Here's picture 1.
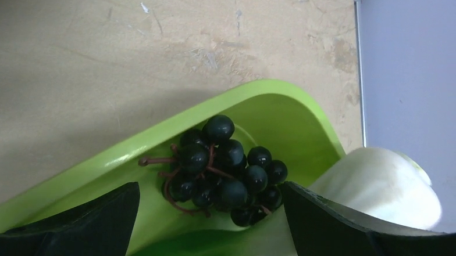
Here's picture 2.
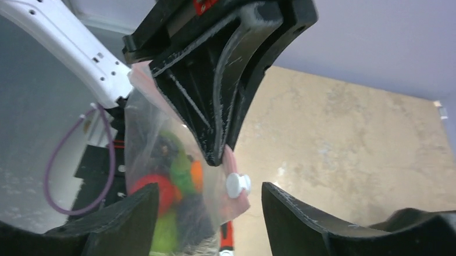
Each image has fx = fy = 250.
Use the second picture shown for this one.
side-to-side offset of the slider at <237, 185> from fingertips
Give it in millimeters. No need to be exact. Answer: Close to 17 millimetres to the right.
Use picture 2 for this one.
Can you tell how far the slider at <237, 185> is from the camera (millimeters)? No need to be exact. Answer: Approximately 155 millimetres.
